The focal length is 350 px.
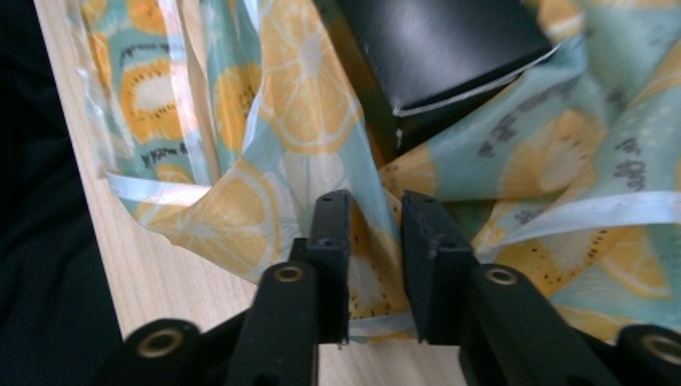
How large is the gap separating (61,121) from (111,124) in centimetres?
12.1

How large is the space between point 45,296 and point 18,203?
65 millimetres

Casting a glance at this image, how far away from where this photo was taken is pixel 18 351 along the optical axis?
18.7 centimetres

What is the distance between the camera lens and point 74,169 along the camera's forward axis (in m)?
0.227

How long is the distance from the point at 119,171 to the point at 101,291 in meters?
0.089

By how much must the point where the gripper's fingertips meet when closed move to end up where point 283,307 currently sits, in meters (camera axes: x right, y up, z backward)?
(-0.019, -0.013, 0.052)

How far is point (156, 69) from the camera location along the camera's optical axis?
0.514 ft

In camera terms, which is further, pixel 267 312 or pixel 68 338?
pixel 68 338

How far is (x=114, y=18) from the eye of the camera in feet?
0.553

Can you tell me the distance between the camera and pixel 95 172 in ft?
0.507

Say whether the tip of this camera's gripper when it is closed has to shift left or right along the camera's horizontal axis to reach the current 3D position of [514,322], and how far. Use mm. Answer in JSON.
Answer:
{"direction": "right", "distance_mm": 19}

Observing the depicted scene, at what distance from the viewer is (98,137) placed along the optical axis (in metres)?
0.159

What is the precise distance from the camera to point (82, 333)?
18.8cm

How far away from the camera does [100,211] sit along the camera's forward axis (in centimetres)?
15.0

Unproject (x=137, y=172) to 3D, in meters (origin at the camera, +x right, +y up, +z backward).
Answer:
(-0.085, 0.008, -0.146)

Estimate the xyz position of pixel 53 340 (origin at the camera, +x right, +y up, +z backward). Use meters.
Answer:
(-0.155, -0.080, -0.188)

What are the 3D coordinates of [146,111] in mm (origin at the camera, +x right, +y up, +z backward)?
(-84, 35, -152)

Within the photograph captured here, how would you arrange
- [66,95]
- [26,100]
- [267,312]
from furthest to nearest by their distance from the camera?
[26,100], [66,95], [267,312]

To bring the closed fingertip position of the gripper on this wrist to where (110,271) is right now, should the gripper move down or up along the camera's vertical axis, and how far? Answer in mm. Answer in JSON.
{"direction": "down", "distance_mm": 26}

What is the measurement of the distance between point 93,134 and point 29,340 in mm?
123

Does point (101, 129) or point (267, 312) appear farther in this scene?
point (101, 129)

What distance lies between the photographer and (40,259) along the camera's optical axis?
20.3 cm

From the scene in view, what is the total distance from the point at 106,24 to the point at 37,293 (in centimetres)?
15.2

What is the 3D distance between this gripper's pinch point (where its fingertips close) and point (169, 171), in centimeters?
8.6

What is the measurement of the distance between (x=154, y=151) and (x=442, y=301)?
13.0 cm

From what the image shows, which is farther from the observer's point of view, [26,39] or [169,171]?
[26,39]

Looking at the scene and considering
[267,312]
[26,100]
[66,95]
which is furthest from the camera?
[26,100]
